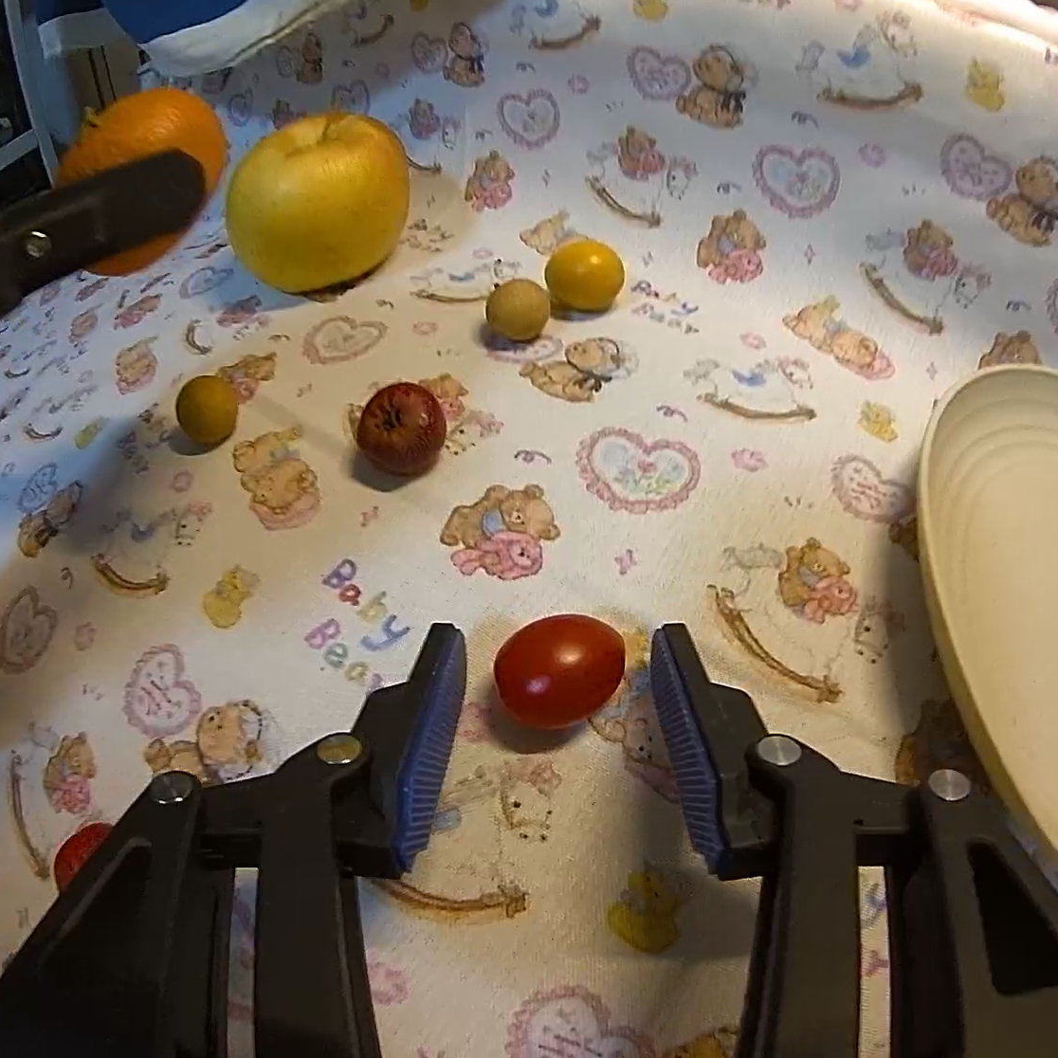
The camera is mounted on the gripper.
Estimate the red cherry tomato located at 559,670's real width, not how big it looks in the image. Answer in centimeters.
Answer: About 2.7 centimeters across.
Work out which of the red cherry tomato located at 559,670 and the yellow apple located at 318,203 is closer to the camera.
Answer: I'd say the red cherry tomato.
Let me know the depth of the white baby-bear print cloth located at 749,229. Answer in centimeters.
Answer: Somewhere near 22.0 centimeters.
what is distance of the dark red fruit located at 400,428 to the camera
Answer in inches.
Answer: Depth: 6.1 inches.
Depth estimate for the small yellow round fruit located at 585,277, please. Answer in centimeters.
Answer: Approximately 20.7 centimeters.
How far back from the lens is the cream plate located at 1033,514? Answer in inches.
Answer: Approximately 5.7 inches.
